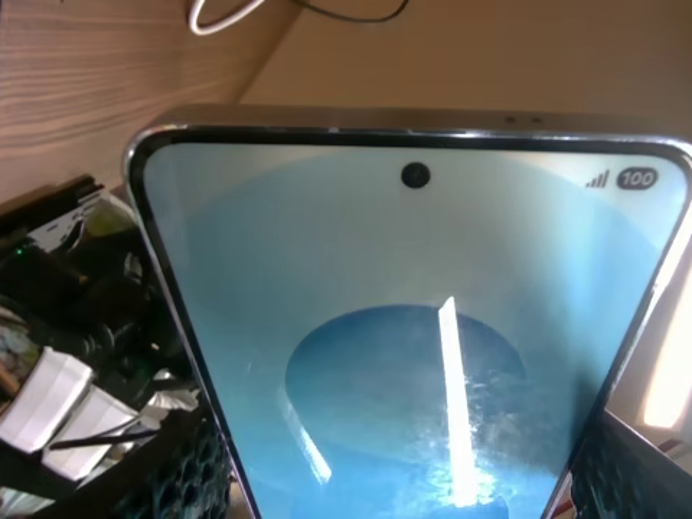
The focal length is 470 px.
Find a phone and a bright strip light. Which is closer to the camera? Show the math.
Phone: at (413, 265), depth ~ 6.8 cm
Bright strip light: at (679, 362), depth ~ 253.7 cm
Comparison: 6.8 < 253.7
Answer: phone
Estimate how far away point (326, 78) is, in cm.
84.1
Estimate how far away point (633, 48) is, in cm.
76.1
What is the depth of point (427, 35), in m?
0.791
